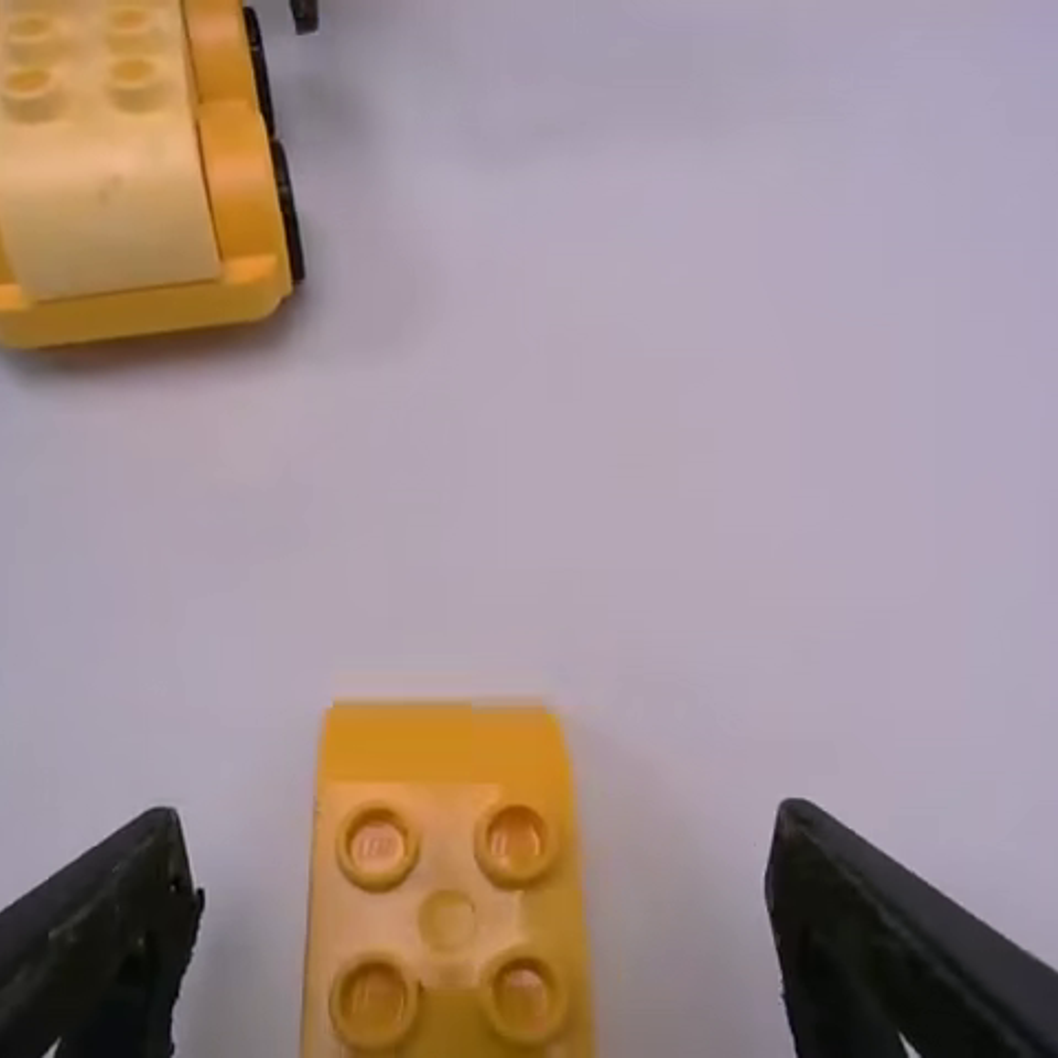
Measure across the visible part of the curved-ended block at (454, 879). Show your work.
Actual size: about 3.1 cm
Edges: (309, 879), (580, 879)
Size in pixels = 580 - 309 = 271 px
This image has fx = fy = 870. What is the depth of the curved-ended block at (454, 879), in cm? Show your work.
Depth = focal length * actual size / size in pixels = 870 * 3.1 / 271 = 10.0 cm
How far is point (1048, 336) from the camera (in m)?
0.184
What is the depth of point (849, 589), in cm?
14.8
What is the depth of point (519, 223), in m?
0.191
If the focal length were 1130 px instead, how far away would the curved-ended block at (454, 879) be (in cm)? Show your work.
Depth = focal length * actual size / size in pixels = 1130 * 3.1 / 271 = 12.9 cm
